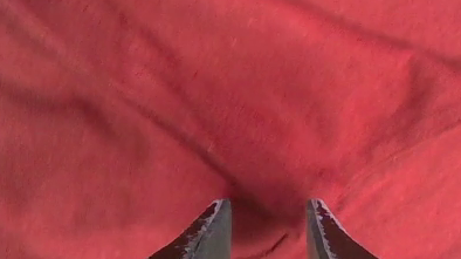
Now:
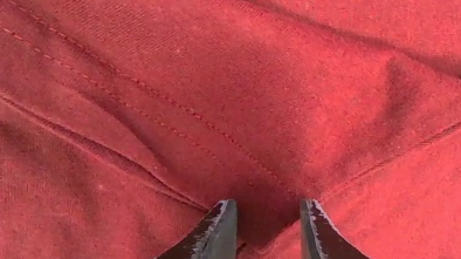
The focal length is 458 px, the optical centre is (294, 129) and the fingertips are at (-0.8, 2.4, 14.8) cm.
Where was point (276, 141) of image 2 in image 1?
[312, 126]
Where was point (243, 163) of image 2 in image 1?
[282, 145]
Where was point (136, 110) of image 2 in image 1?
[193, 92]
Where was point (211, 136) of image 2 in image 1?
[255, 119]
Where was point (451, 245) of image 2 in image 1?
out of view
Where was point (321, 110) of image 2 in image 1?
[351, 99]
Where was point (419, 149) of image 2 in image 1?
[436, 138]
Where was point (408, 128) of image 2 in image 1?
[426, 118]
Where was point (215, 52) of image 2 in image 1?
[264, 46]
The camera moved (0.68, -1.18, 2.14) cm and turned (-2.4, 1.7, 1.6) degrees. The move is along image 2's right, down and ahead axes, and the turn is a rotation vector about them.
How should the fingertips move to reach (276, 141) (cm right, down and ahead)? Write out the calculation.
In image 1: (312, 126)
Lens distortion: small
With the camera's turn undone = (312, 126) rotated by (2.4, -1.7, -1.6) degrees = (298, 106)
Parallax in y = 106 − 141 = -35 px
Pixels from centre = 106 − 129 = -23 px
Depth = (focal length × move down − pixels from centre × move ahead) / parallax = (458 × (-1.18) − (-23) × 2.14) / (-35) = (-540.44 − (-49.22)) / (-35) = -491.22 / (-35) = 14.0 cm
Right of the camera = (x − centre x) × depth / focal length = (276 − 294) × 14.0 / 458 = -0.6 cm
Down from the camera = (y − centre y) × depth / focal length = (141 − 129) × 14.0 / 458 = 0.4 cm
Offset = (right, down, depth) − fingertips = (-0.6, 0.4, 14.0) − (-0.8, 2.4, 14.8) = (0.2, -2.0, -0.8) cm
Would the fingertips close on that exact spot? no
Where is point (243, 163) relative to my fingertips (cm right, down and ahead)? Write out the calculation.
In image 1: (282, 145)
Lens distortion: small
With the camera's turn undone = (282, 145) rotated by (2.4, -1.7, -1.6) degrees = (269, 126)
Parallax in y = 126 − 163 = -37 px
Pixels from centre = 126 − 129 = -3 px
Depth = (focal length × move down − pixels from centre × move ahead) / parallax = (458 × (-1.18) − (-3) × 2.14) / (-37) = (-540.44 − (-6.42)) / (-37) = -534.02 / (-37) = 14.4 cm
Right of the camera = (x − centre x) × depth / focal length = (243 − 294) × 14.4 / 458 = -1.6 cm
Down from the camera = (y − centre y) × depth / focal length = (163 − 129) × 14.4 / 458 = 1.1 cm
Offset = (right, down, depth) − fingertips = (-1.6, 1.1, 14.4) − (-0.8, 2.4, 14.8) = (-0.8, -1.3, -0.4) cm
Would the fingertips close on that exact spot? maybe
